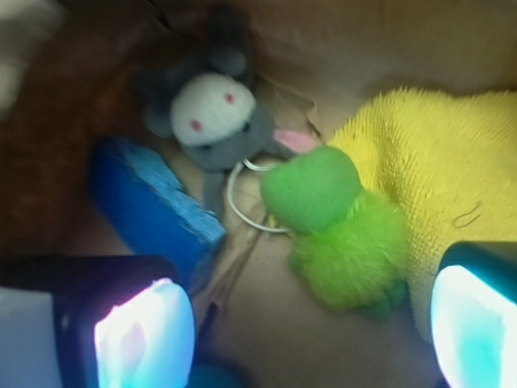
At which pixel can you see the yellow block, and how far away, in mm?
not found
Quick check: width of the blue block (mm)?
32
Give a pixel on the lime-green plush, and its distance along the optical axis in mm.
<339, 226>, 114mm
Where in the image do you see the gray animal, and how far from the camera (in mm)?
<212, 114>, 116mm
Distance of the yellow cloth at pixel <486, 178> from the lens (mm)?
120
